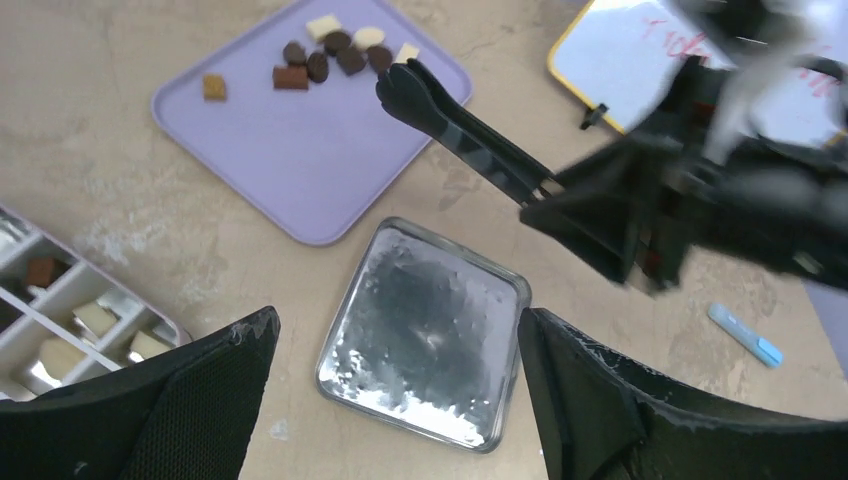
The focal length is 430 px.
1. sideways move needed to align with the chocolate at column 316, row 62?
Maybe 4.5 inches left.
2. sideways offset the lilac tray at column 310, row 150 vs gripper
Should be 4.6 inches left.
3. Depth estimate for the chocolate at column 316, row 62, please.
18.2 inches.
